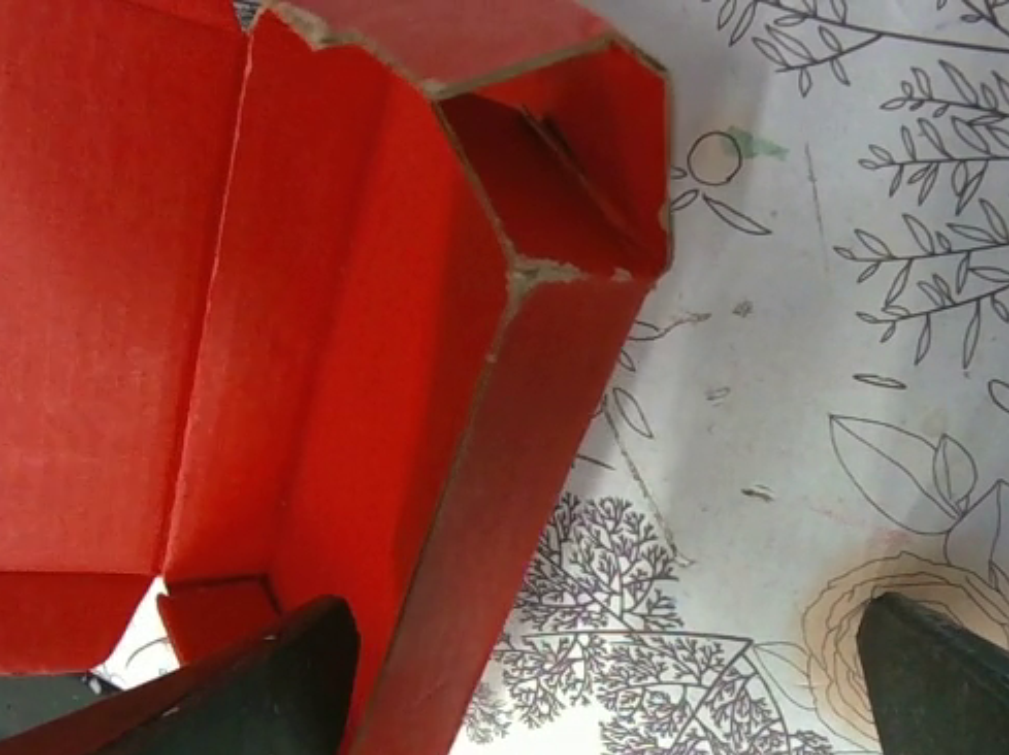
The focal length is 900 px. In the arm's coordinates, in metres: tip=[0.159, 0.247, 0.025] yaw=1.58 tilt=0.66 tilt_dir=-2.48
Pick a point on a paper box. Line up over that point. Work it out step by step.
Paper box: pixel (188, 279)
Where the gripper would land: (658, 565)
Offset right in the image ≈ -0.074 m
Offset up in the image ≈ 0.053 m
Image right, in the arm's axes = (cos(yaw), sin(yaw)) = (cos(1.58), sin(1.58)) = (-0.009, 1.000)
Image up, in the arm's axes = (-sin(yaw), cos(yaw)) = (-1.000, -0.009)
Move = offset right × image right + offset up × image up = -0.074 × (-0.009, 1.000) + 0.053 × (-1.000, -0.009) = (-0.052, -0.074) m
New position = tip + move = (0.159, 0.247) + (-0.052, -0.074) = (0.107, 0.173) m
Distance to move = √((-0.052)² + (-0.074)²) = 0.090 m
Lined up before moving (within 0.02 m)? 0.090 ≥ 0.02, so no
